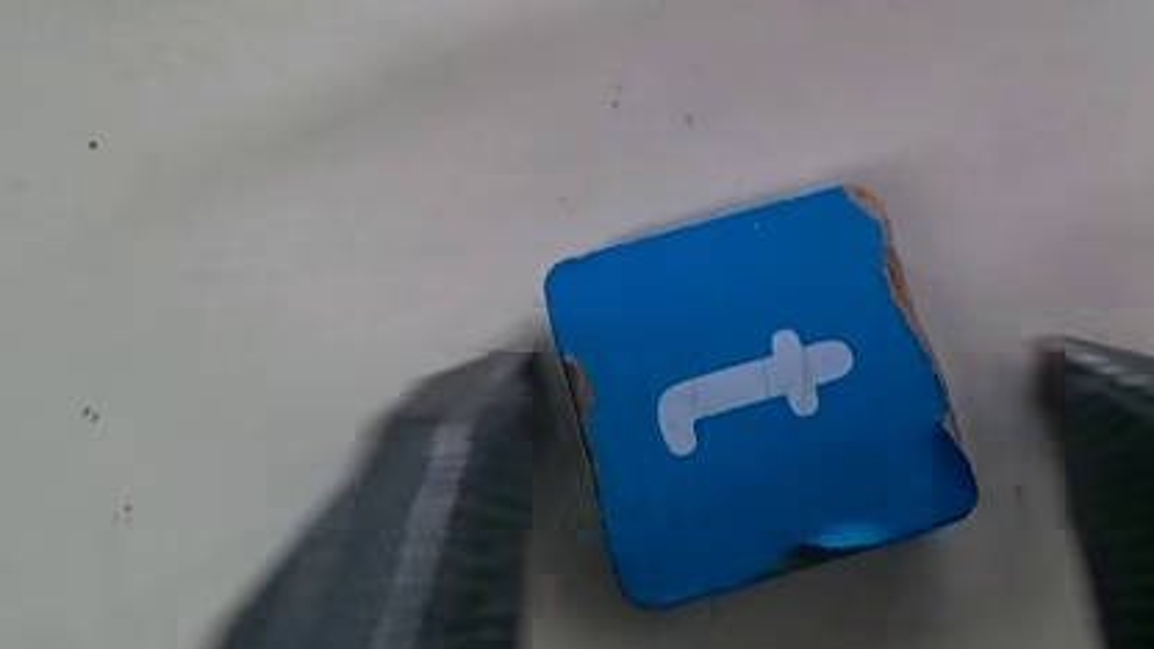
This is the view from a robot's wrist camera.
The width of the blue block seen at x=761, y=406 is 0.03 meters.
